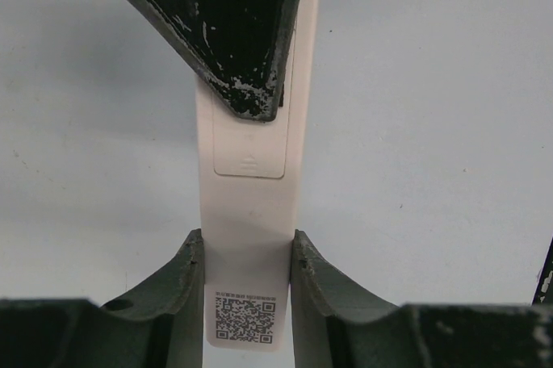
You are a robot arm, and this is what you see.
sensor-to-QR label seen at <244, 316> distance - 15 centimeters
